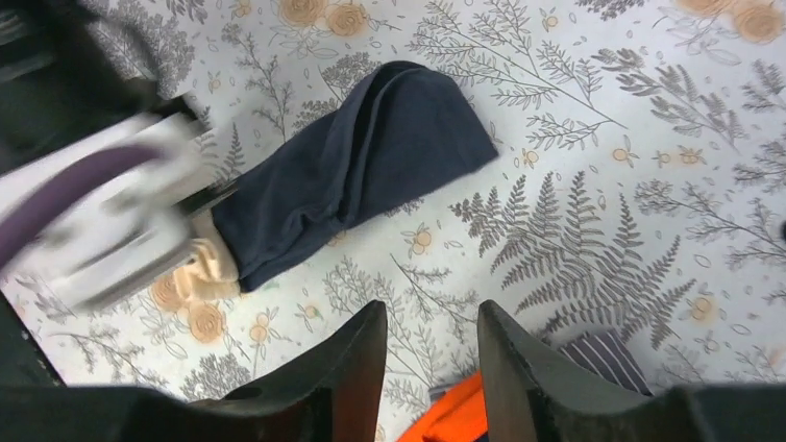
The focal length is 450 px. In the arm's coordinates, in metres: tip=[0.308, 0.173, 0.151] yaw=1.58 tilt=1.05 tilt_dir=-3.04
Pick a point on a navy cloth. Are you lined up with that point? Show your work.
Navy cloth: pixel (402, 140)
Going straight down, the gripper lands at: (473, 320)
Error right in the picture ≈ -0.045 m
Error up in the picture ≈ 0.122 m
Picture right, in the arm's axes = (cos(yaw), sin(yaw)) = (cos(1.58), sin(1.58)) = (-0.009, 1.000)
Picture up, in the arm's axes = (-sin(yaw), cos(yaw)) = (-1.000, -0.009)
Move = error right × picture right + error up × picture up = -0.045 × (-0.009, 1.000) + 0.122 × (-1.000, -0.009) = (-0.122, -0.046) m
New position = tip + move = (0.308, 0.173) + (-0.122, -0.046) = (0.186, 0.127) m
Length of the move = √((-0.122)² + (-0.046)²) = 0.130 m
Lined up (within 0.02 m)? 0.130 ≥ 0.02, so no
